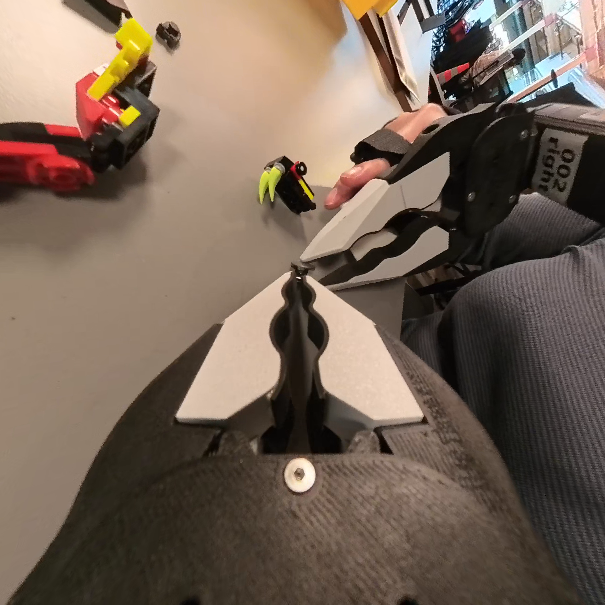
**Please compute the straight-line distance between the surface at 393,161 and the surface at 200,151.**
It's about 11.8 cm.

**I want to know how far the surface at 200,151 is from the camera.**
Around 13.6 cm.

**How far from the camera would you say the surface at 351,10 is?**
Approximately 36.2 cm.

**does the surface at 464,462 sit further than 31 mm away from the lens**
Yes

